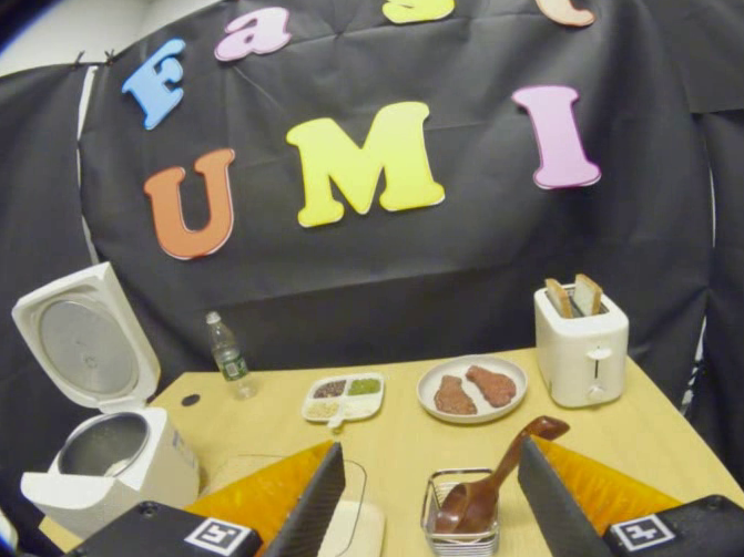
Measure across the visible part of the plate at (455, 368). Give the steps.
Actual size ≈ 20.2 cm
Edge pixels: (417, 389), (526, 389)
Size in pixels = 526 - 417 = 109 px
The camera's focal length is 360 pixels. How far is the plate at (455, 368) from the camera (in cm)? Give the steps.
Distance = focal length * actual size / size in pixels = 360 * 20.2 / 109 = 66.7 cm
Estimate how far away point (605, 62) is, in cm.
64.7
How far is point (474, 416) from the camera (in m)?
0.542
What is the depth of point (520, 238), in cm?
81.0
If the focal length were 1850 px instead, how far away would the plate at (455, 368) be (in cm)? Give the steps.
Distance = focal length * actual size / size in pixels = 1850 * 20.2 / 109 = 342.8 cm
